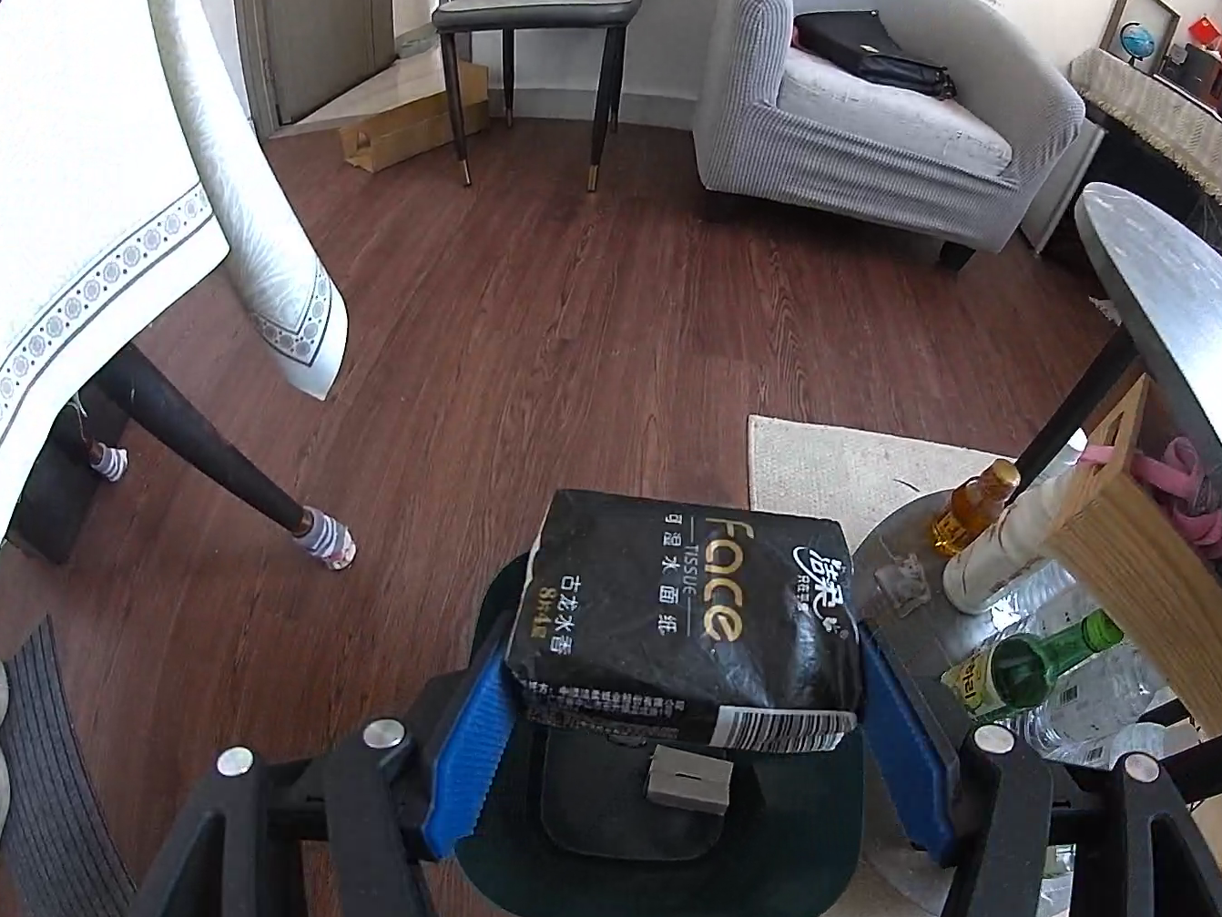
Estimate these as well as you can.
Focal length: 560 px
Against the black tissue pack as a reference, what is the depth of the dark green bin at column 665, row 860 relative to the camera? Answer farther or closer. Farther
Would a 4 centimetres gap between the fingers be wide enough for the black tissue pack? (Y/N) N
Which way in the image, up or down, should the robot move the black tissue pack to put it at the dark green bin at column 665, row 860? Down
